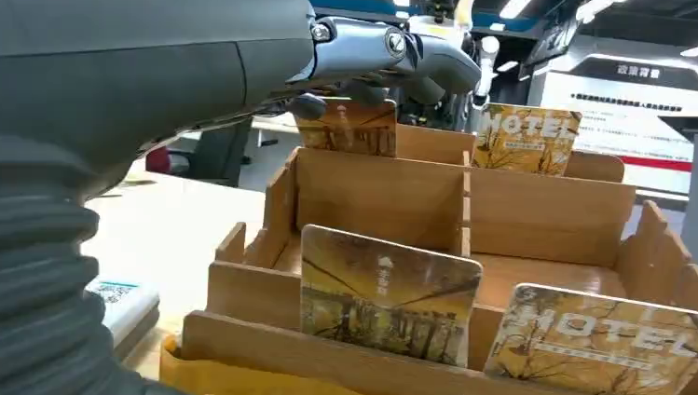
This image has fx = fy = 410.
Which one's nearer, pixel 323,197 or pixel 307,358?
Pixel 307,358.
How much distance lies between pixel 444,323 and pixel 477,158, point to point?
12.2 centimetres.
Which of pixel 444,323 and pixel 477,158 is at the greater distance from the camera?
Pixel 477,158.
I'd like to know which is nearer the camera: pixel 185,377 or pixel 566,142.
Pixel 185,377.
